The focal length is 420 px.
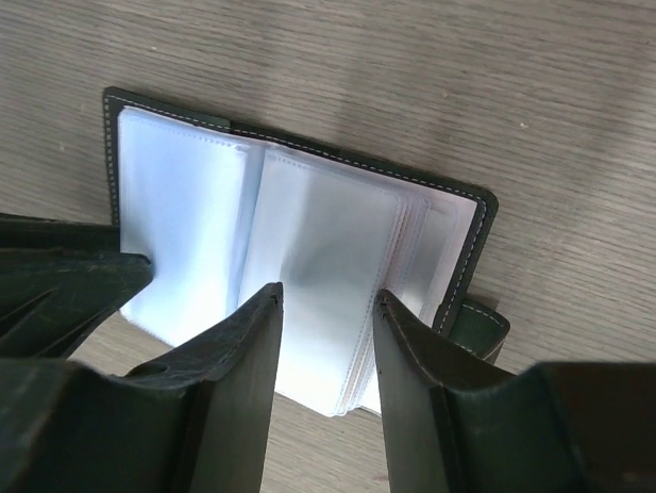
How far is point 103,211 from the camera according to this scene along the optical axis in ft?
0.630

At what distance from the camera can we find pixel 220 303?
17.4 cm

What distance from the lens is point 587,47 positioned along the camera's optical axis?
12.2 centimetres

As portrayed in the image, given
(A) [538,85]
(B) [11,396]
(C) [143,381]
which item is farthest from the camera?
(A) [538,85]

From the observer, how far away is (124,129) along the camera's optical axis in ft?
0.539

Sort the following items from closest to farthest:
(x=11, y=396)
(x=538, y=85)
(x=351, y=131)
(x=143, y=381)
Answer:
(x=11, y=396)
(x=143, y=381)
(x=538, y=85)
(x=351, y=131)

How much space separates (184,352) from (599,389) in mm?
76

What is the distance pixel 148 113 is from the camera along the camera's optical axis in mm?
164

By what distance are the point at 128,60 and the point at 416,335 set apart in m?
0.155

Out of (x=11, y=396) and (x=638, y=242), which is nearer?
(x=11, y=396)

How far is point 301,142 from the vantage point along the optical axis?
0.511 feet

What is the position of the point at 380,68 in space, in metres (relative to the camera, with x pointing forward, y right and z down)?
(0.141, 0.018, -0.060)

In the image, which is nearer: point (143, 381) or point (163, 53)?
point (143, 381)

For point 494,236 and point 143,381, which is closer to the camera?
point 143,381

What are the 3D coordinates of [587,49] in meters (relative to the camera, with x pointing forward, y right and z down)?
(0.123, 0.078, -0.059)

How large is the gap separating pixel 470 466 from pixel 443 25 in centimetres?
12.8

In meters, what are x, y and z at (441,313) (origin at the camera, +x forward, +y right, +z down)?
(0.153, 0.042, 0.025)

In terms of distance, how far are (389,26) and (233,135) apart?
66mm

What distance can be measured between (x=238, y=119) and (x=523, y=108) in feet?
0.332

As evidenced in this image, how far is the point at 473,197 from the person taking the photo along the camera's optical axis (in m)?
0.141

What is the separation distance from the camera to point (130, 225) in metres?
0.178

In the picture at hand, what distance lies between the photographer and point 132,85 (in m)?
0.169

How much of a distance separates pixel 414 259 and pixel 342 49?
77 mm
